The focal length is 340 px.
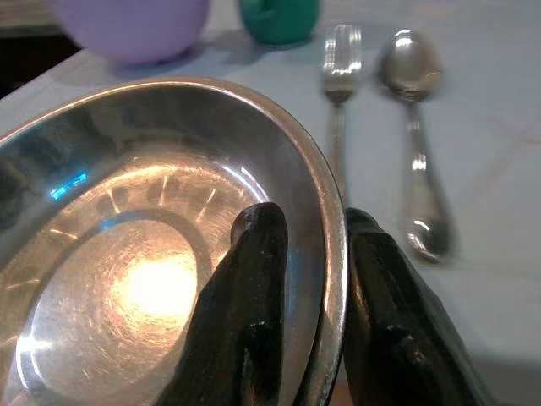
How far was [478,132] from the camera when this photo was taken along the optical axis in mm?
188

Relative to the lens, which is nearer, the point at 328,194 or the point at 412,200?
the point at 328,194

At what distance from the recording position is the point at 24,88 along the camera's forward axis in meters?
0.30

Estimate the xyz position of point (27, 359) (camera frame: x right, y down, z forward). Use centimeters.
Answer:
(-8.7, 5.7, 12.1)

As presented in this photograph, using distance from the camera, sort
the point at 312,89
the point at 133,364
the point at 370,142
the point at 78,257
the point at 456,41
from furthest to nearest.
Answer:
the point at 456,41 > the point at 312,89 > the point at 370,142 > the point at 78,257 > the point at 133,364

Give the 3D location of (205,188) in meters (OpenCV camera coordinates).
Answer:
(-0.029, -0.004, 0.149)

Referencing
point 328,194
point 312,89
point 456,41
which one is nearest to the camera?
point 328,194

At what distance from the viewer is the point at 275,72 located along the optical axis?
27.1 centimetres

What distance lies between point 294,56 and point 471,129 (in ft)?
0.52

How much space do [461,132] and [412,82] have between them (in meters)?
0.05

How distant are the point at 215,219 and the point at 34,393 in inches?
3.25

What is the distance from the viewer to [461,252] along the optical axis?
131 millimetres

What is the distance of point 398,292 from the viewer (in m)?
0.07

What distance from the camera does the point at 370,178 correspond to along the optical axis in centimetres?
16.6

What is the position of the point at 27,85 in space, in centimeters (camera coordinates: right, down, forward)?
(-22.2, -10.1, 30.9)

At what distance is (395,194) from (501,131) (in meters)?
0.08

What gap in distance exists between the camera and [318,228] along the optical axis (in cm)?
8.8

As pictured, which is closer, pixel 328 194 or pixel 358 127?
pixel 328 194

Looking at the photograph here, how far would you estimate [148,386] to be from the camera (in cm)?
10.6

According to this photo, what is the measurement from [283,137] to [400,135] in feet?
0.34

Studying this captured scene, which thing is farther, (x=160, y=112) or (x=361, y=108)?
(x=361, y=108)

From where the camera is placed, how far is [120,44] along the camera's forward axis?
271mm

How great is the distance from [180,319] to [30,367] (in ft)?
0.18
